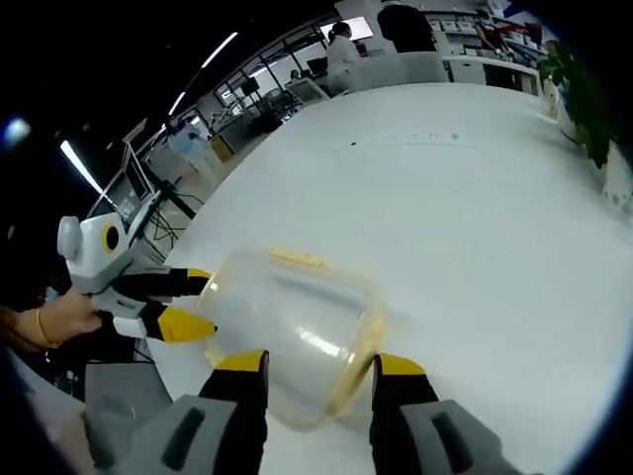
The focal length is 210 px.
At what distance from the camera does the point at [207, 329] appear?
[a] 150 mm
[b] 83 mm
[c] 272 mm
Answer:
a
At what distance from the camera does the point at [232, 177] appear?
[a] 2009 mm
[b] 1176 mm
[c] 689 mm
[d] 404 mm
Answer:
c
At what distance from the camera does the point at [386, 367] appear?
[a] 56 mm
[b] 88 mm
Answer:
b
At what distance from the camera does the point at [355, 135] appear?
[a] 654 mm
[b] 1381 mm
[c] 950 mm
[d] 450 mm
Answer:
d
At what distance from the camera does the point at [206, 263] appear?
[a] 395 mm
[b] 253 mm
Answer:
a
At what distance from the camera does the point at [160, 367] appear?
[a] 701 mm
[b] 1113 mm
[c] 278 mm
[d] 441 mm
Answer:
c
